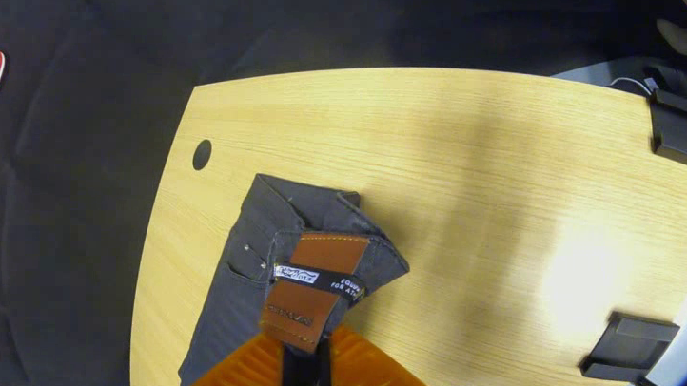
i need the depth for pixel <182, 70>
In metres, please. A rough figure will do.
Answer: 0.53 m
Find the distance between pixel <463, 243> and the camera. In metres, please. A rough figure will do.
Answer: 0.22 m
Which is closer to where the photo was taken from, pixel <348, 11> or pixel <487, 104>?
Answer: pixel <487, 104>
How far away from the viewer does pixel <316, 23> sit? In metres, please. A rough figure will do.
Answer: 0.62 m
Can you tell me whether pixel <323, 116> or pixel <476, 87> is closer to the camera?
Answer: pixel <476, 87>
